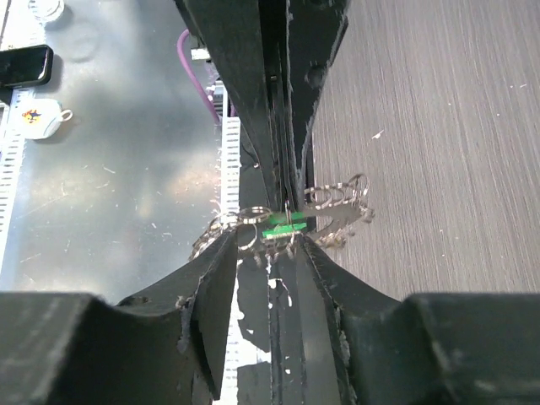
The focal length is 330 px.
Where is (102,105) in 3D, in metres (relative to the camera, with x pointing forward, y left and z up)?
(0.546, 0.281, 0.162)

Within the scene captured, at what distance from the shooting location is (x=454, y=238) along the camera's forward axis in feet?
1.498

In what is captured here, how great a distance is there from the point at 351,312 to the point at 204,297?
0.121ft

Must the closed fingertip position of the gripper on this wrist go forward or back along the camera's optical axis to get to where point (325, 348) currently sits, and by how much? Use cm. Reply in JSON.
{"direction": "back", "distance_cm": 7.4}

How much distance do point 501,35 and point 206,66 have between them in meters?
0.494

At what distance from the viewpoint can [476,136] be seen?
49.5 cm

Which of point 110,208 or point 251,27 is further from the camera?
point 110,208

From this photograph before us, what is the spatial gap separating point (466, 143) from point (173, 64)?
0.487 metres

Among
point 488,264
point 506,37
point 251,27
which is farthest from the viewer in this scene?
point 506,37

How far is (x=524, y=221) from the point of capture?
45.7cm

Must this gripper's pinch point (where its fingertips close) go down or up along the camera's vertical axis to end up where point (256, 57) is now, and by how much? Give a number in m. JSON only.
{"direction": "up", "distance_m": 0.069}

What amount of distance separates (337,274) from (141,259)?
1.434ft

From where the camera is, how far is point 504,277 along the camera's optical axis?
0.439 m

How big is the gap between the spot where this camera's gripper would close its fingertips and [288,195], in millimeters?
32

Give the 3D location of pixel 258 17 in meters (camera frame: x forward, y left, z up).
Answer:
(0.104, 0.004, 0.058)

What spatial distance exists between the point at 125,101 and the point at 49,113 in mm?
116

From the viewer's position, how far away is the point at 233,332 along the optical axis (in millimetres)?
442

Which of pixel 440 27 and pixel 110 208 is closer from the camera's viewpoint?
pixel 110 208

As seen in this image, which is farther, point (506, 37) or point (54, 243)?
point (506, 37)

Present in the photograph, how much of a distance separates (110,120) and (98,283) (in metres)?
0.260

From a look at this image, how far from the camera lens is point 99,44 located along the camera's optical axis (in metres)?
0.579

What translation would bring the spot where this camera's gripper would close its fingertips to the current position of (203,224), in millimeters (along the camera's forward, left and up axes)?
(335, 96, -15)

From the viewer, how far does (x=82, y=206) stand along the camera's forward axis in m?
0.501

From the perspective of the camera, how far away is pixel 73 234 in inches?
19.32

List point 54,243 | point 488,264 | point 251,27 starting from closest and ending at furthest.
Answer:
point 251,27
point 488,264
point 54,243

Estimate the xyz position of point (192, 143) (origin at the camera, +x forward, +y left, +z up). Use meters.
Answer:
(0.520, 0.123, 0.092)

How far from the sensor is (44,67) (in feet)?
1.823
